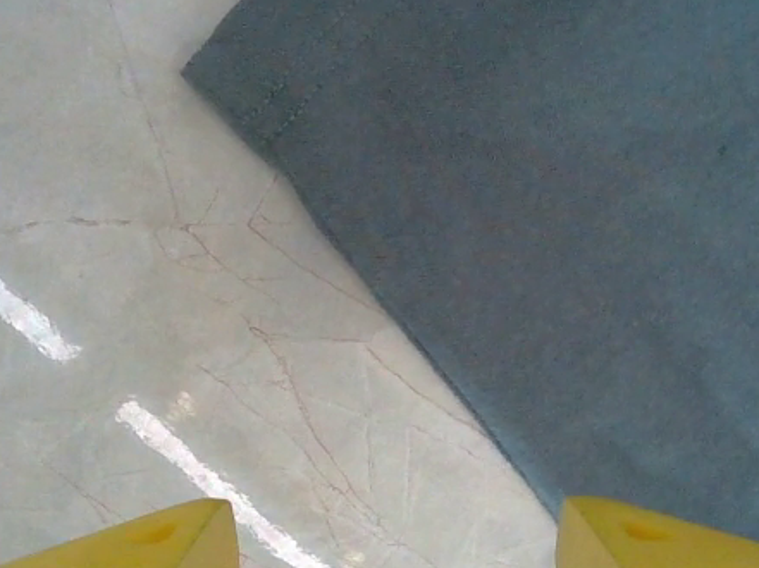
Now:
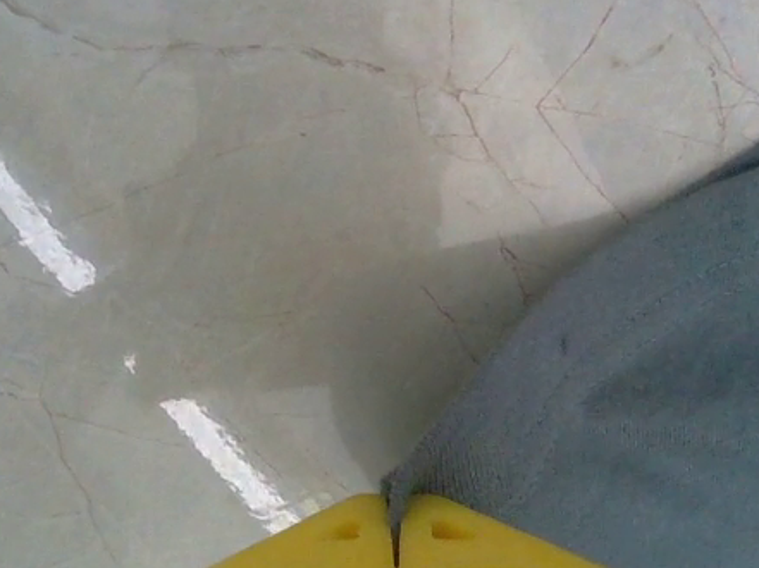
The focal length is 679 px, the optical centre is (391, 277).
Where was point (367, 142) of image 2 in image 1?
[129, 272]
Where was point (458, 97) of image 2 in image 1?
[188, 229]
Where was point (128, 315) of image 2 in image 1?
out of view
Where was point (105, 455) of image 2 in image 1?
out of view
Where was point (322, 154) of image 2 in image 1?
[98, 286]
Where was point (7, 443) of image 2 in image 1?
out of view
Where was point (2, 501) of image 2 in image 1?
out of view
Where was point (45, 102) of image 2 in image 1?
out of view
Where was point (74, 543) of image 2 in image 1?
out of view
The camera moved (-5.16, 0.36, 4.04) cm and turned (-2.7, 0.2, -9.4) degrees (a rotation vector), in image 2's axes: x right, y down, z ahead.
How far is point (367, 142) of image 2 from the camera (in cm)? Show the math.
Match in image 1: (129, 272)
Lens distortion: small
Corrected for the turn = (129, 272) rotated by (2.7, -0.2, 9.4) degrees = (132, 197)
Disparity in x = 132 - 367 = -235 px
Pixels from centre = 132 - 391 = -259 px
Depth = (focal length * move right - pixels from centre * move ahead) / disparity = (679 * (-5.16) - (-259) * 4.04) / (-235) = (-3503.64 - (-1046.36)) / (-235) = -2457.28 / (-235) = 10.5 cm
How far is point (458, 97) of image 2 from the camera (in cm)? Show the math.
Match in image 1: (188, 229)
Lens distortion: small
Corrected for the turn = (188, 229) rotated by (2.7, -0.2, 9.4) degrees = (198, 164)
Disparity in x = 198 - 458 = -260 px
Pixels from centre = 198 - 391 = -193 px
Depth = (focal length * move right - pixels from centre * move ahead) / disparity = (679 * (-5.16) - (-193) * 4.04) / (-260) = (-3503.64 - (-779.72)) / (-260) = -2723.92 / (-260) = 10.5 cm
